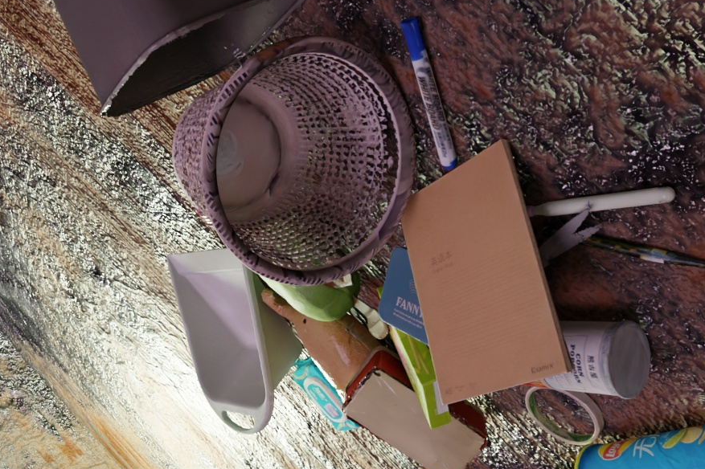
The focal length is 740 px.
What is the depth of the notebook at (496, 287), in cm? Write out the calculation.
Endpoints: (447, 172), (508, 388)
True size ≈ 20.7 cm
Apparent size = √((508 − 447)² + (388 − 172)²) = 224 px
Distance = focal length × true size ÷ apparent size = 740 × 20.7 ÷ 224 = 68.4 cm
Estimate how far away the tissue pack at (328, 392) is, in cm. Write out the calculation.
Endpoints: (296, 359), (352, 430)
True size ≈ 13.5 cm
Apparent size = √((352 − 296)² + (430 − 359)²) = 90 px
Distance = focal length × true size ÷ apparent size = 740 × 13.5 ÷ 90 = 111.0 cm
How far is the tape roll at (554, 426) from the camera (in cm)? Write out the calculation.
Endpoints: (525, 408), (604, 420)
True size ≈ 8.7 cm
Apparent size = √((604 − 525)² + (420 − 408)²) = 80 px
Distance = focal length × true size ÷ apparent size = 740 × 8.7 ÷ 80 = 80.5 cm
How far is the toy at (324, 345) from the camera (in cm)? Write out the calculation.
Endpoints: (261, 293), (347, 403)
True size ≈ 18.9 cm
Apparent size = √((347 − 261)² + (403 − 293)²) = 140 px
Distance = focal length × true size ÷ apparent size = 740 × 18.9 ÷ 140 = 99.9 cm
